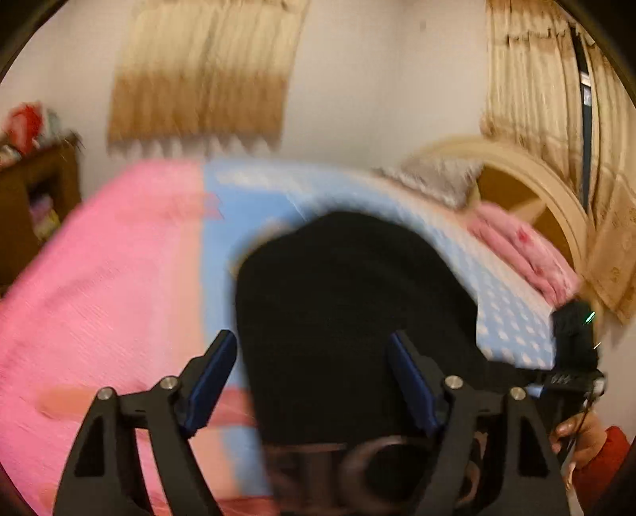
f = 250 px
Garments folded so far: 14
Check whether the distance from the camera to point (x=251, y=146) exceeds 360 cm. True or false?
False
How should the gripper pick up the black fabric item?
Pinch a fold of the fabric gently between the jaws and lift it slowly so it doesn't snag on the bedding.
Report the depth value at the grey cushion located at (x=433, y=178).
126.4 cm
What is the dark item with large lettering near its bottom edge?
It is a black piece of fabric, which looks like a garment or cloth with big letters printed on it.
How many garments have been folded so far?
14 garments
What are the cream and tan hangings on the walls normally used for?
Covering windows and blocking light
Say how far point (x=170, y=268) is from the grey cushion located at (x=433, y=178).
143.9 cm
